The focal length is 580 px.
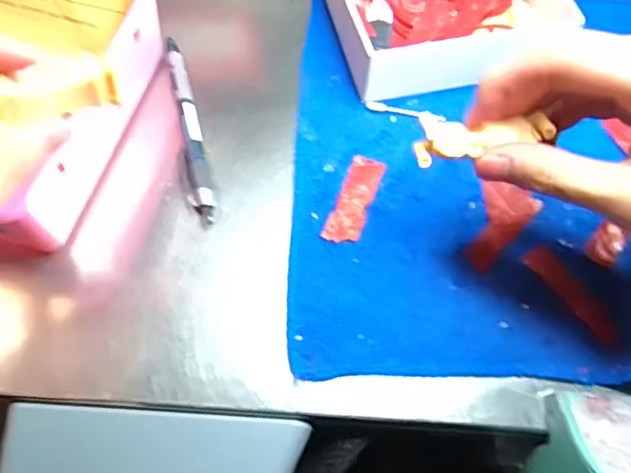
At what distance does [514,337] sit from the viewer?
1.028 feet

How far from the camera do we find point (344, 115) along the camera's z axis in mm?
367

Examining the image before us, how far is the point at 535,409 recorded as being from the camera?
0.991 ft

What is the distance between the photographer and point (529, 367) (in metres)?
0.307

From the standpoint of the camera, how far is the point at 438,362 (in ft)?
1.004

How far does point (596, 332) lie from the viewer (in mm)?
316

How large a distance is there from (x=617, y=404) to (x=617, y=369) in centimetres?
1.8

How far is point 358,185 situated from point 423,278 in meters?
0.067

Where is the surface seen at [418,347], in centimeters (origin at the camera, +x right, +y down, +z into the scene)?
(5.4, 5.8, 30.8)

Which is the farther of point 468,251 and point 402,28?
point 402,28

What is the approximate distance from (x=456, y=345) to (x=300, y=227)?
105mm

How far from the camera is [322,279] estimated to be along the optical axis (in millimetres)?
322

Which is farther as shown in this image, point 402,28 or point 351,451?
point 402,28

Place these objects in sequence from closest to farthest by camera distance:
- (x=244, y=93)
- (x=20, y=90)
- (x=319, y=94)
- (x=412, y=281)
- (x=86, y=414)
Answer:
(x=20, y=90) → (x=86, y=414) → (x=412, y=281) → (x=319, y=94) → (x=244, y=93)

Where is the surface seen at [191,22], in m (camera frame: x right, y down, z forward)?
(-0.128, -0.220, 0.595)

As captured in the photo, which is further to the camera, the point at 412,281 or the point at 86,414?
the point at 412,281

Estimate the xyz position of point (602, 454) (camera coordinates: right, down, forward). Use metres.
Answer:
(0.127, 0.097, 0.267)

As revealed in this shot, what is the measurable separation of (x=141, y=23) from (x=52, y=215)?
0.125m

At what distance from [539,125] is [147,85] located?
0.238m

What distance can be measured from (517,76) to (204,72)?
455 millimetres

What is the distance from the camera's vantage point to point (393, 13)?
39.1 centimetres

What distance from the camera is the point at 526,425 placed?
29.8 centimetres

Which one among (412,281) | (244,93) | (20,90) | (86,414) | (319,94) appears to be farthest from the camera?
(244,93)
